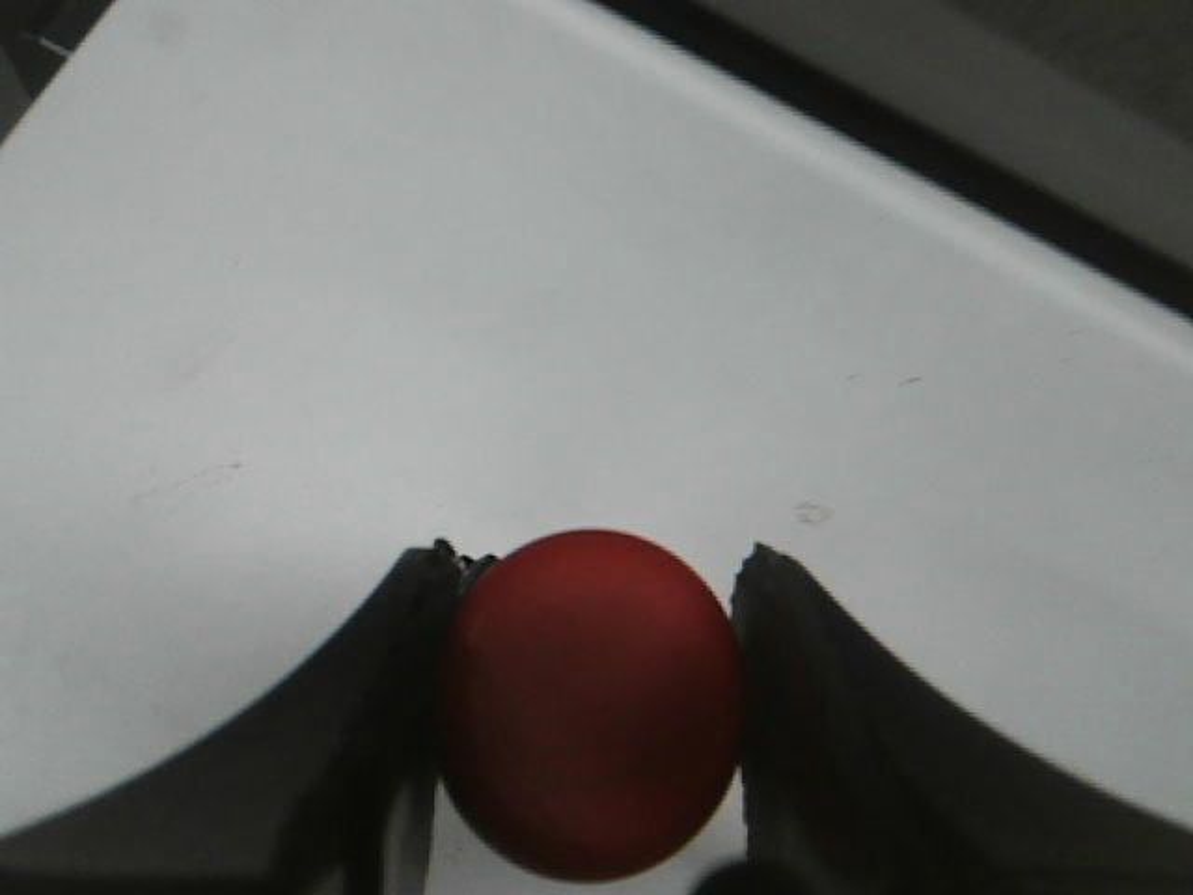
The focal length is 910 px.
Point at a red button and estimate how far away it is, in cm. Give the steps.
Position in the image: (589, 722)
Edges: (442, 705), (740, 705)
Span in pixels = 740 − 442 = 298 px
Real span ≈ 3.5 cm
Distance from the camera = focal length × real span / span in pixels = 910 × 3.5 / 298 = 10.7 cm
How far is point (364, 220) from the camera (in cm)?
25.2
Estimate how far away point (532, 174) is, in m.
0.268
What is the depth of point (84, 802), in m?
0.067
